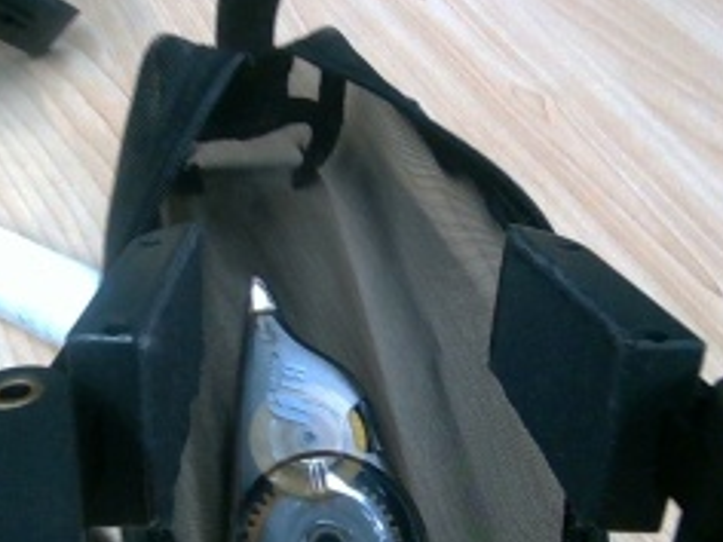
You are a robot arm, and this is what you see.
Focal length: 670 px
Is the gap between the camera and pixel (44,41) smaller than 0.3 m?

Yes.

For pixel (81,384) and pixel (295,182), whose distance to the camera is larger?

Pixel (295,182).

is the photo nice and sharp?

no, it's a bit blurry and grainy

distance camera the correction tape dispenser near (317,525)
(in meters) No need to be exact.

0.16 m.

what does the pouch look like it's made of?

it looks like a fabric or mesh material.

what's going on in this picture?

two dark gripper fingers are over an open black pouch with a clear, correction tape-like dispenser in it, on a light wood-grain surface.

